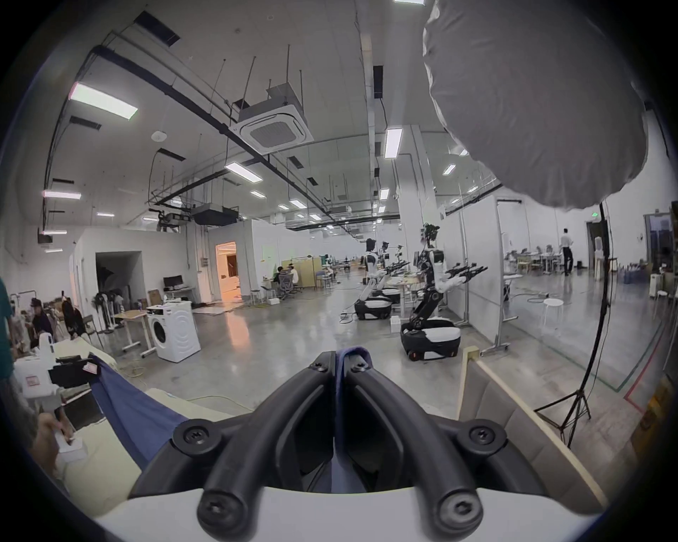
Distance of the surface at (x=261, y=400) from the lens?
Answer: I'd say 61.9 in.
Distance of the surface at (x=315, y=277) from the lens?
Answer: I'd say 288.5 in.
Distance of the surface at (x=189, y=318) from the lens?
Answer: I'd say 100.7 in.
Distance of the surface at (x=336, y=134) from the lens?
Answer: I'd say 211.5 in.
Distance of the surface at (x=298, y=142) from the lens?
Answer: I'd say 115.6 in.
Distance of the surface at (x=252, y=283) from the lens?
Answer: I'd say 267.6 in.
